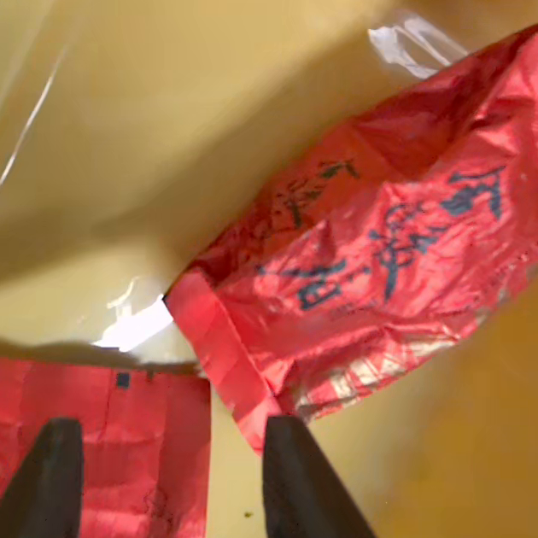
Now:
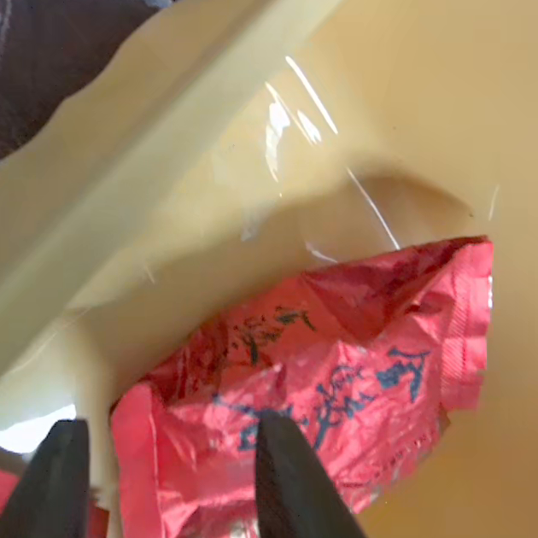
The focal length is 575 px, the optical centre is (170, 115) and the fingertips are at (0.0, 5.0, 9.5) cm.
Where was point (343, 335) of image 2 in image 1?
[391, 175]
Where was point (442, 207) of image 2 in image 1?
out of view
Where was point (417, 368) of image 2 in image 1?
[493, 186]
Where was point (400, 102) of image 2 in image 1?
out of view
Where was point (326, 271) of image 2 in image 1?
[375, 110]
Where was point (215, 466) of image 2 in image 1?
[287, 327]
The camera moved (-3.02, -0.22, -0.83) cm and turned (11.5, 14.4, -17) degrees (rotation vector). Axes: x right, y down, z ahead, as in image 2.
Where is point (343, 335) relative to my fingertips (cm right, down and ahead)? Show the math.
In image 1: (391, 175)
Lens distortion: small
With the camera's turn undone = (391, 175) rotated by (-11.5, -14.4, 17) degrees = (202, 329)
Shift in x = 202 - 343 = -141 px
Pixels from centre = 202 - 170 = 32 px
Depth = (focal length · move right - pixels from centre · move ahead) / shift = (575 · (-3.02) - 32 · (-0.83)) / (-141) = (-1736.5 - (-26.56)) / (-141) = -1709.94 / (-141) = 12.1 cm
Right of the camera ≈ 3.7 cm
Down from the camera ≈ 4.3 cm
Offset = (right, down, depth) - fingertips = (3.7, 4.3, 12.1) - (0.0, 5.0, 9.5) = (3.7, -0.7, 2.6) cm
Would closing now pinch that exact spot? no
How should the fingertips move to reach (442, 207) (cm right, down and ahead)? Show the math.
In image 1: out of view, so can't triangulate
Depth ≈ 14.9 cm
Right of the camera ≈ 7.1 cm
Down from the camera ≈ 2.2 cm
Offset = (right, down, depth) - fingertips = (7.1, 2.2, 14.9) - (0.0, 5.0, 9.5) = (7.1, -2.8, 5.4) cm
Would closing now pinch that exact spot? no
